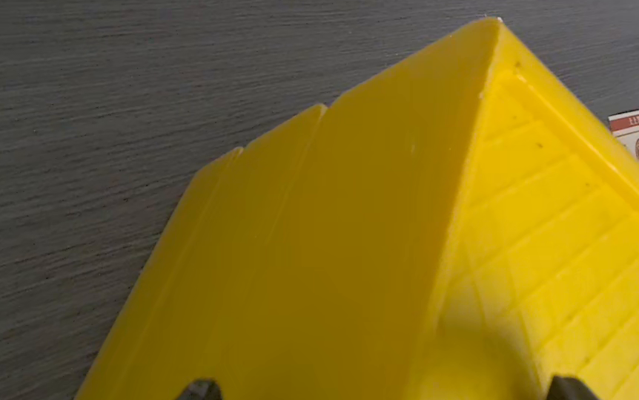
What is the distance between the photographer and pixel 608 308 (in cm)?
10.4

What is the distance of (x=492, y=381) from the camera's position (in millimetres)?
80

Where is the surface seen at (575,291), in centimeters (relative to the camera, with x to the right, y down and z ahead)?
(5.2, 1.7, 9.8)

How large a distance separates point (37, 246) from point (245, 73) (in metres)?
0.14

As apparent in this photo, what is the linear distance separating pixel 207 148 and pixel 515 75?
0.23 metres

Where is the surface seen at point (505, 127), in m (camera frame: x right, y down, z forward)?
(0.038, -0.014, 0.095)

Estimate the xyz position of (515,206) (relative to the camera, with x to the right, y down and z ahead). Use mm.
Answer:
(38, 1, 92)

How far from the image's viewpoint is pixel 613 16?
1.852 ft

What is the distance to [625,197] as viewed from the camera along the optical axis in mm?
114

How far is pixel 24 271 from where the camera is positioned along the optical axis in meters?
0.26

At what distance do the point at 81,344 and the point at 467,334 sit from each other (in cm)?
23.3

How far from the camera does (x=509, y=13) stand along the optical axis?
0.46 m

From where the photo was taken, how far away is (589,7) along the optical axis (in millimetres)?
540

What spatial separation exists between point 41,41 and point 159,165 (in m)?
0.08

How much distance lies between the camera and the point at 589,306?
0.10 m

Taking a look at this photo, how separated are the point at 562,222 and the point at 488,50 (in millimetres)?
37

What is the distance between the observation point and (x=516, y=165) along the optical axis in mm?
95
